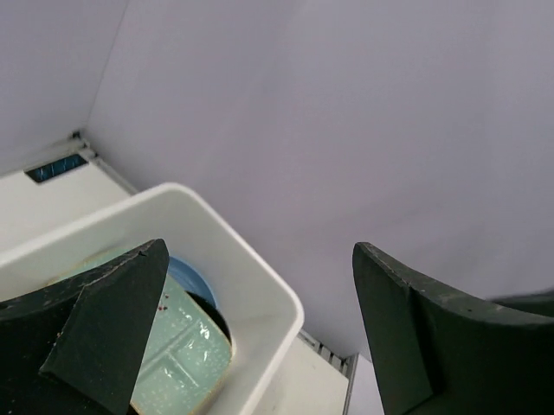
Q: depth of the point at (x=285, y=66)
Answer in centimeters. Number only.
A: 51.1
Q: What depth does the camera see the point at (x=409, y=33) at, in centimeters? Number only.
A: 43.6
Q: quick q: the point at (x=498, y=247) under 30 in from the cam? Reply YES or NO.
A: YES.
